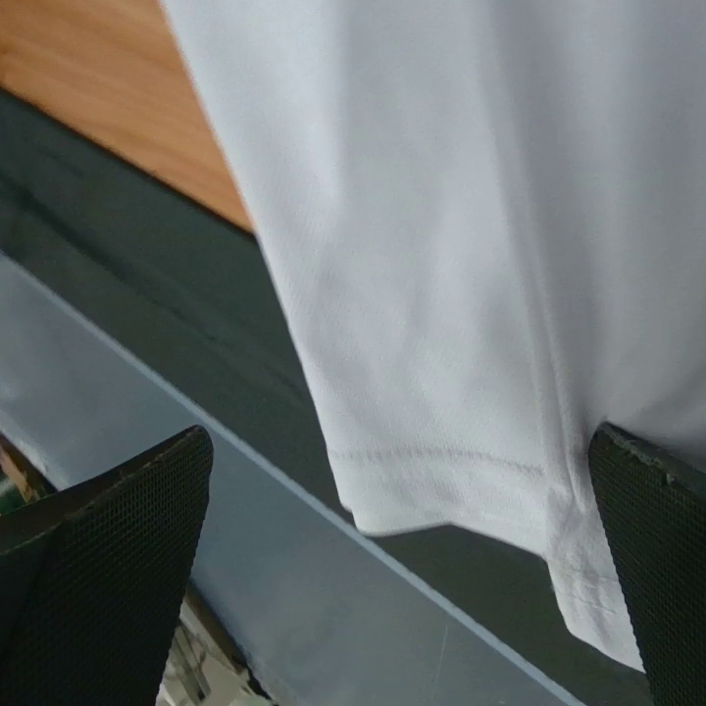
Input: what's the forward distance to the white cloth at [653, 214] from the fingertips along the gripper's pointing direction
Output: Estimated 0.3 inches.
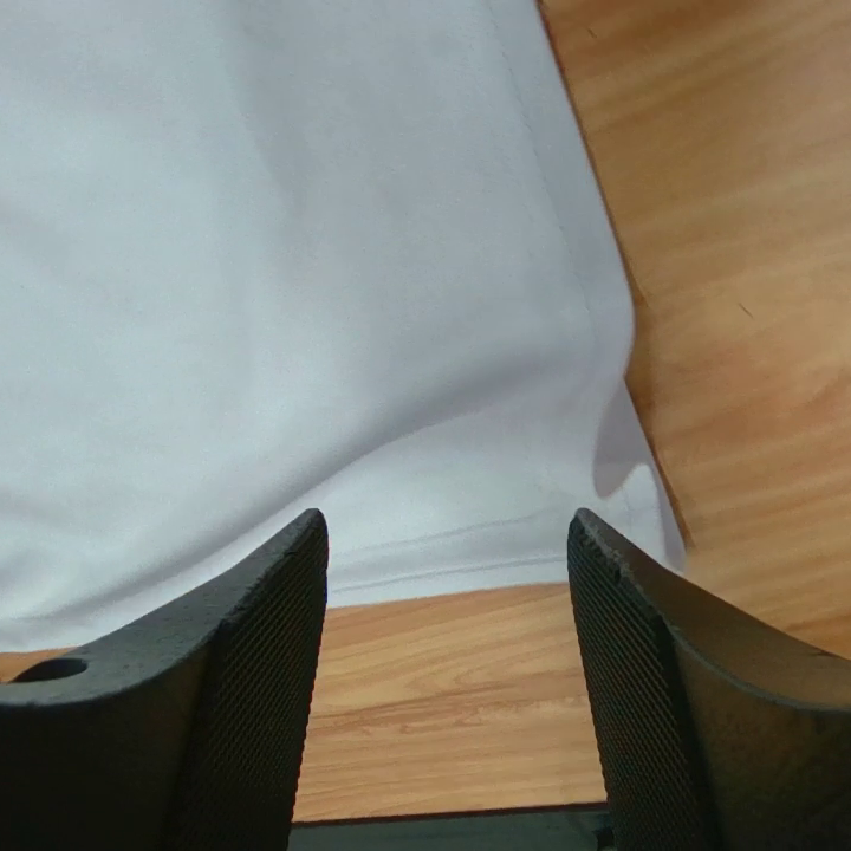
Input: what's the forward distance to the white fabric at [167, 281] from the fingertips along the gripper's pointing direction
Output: Estimated 3.9 inches.
